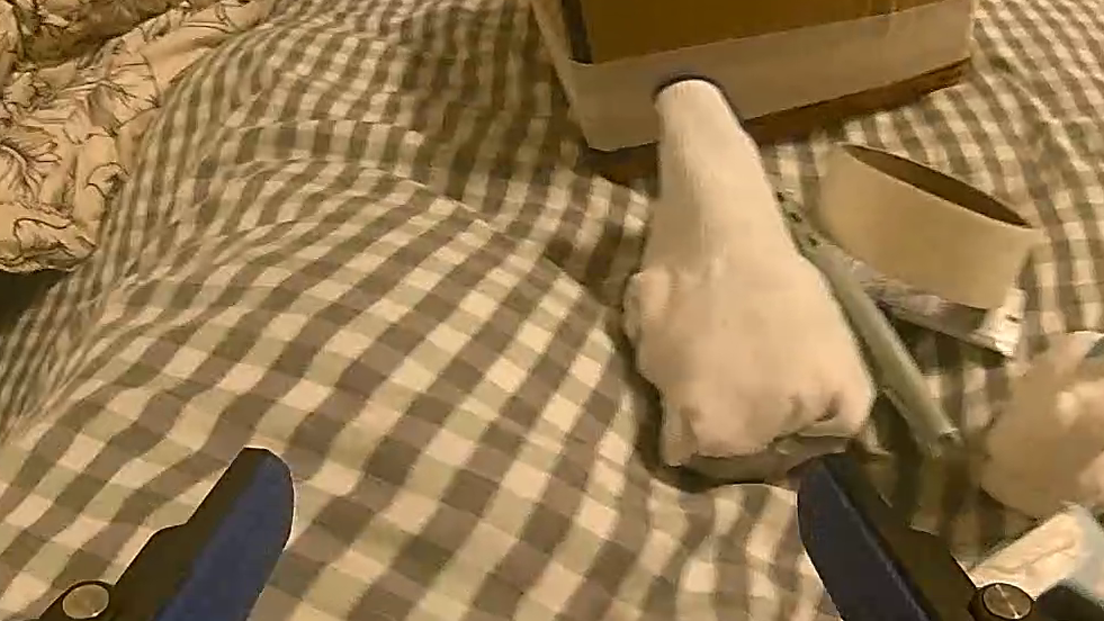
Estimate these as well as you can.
The small white plush toy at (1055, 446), as compared with the white sock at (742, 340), is found further to the right in the image.
Along the image's vertical axis, the white sock is displaced from the small white plush toy in this direction: up.
